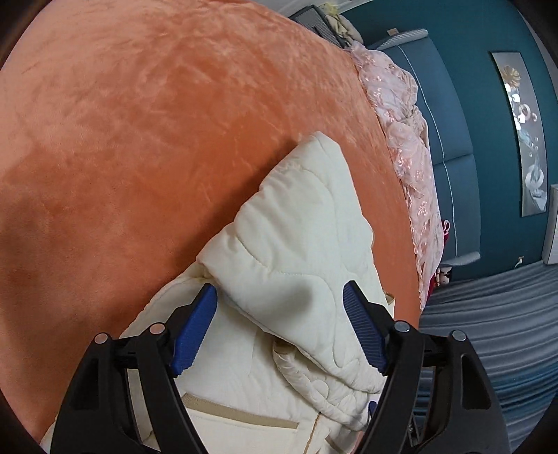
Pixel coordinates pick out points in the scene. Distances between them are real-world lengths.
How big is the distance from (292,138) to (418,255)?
4.076 ft

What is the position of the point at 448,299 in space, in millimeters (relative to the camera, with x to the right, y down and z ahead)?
(1686, 727, 1548)

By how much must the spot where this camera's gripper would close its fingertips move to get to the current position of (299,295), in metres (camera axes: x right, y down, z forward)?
(0.014, 0.011, 0.007)

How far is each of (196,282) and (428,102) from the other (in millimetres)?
1585

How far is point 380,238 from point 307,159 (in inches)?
15.18

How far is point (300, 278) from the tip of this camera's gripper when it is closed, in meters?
0.018

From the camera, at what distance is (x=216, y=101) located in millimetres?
169

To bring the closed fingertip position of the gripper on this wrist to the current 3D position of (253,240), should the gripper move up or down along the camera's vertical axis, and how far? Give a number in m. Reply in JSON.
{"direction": "up", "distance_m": 0.026}

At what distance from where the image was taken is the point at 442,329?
1.317 m

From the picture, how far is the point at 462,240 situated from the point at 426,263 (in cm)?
63.7

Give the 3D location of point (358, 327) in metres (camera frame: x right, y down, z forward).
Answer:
(0.039, 0.049, 0.091)

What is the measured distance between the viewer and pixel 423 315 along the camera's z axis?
5.152ft

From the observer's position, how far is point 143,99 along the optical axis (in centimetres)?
11.4

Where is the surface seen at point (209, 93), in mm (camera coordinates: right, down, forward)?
(-64, -122, 162)

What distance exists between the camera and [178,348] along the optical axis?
0.064 m

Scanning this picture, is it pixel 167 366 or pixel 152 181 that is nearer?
pixel 167 366

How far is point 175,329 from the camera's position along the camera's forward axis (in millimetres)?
72

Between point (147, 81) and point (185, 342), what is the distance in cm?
17.8

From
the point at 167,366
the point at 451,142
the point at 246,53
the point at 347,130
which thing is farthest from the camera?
the point at 451,142

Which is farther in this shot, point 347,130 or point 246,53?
point 347,130

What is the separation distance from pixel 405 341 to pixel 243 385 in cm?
13.1

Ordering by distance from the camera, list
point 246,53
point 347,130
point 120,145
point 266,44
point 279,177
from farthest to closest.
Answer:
point 347,130, point 266,44, point 246,53, point 279,177, point 120,145

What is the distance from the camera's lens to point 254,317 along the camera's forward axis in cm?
12.7

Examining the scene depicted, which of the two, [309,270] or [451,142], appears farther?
[451,142]

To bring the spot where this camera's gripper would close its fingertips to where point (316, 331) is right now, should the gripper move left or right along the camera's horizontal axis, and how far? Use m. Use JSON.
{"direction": "right", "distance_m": 0.028}

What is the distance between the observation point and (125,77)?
0.099m

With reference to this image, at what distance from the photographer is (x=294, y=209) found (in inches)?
6.16
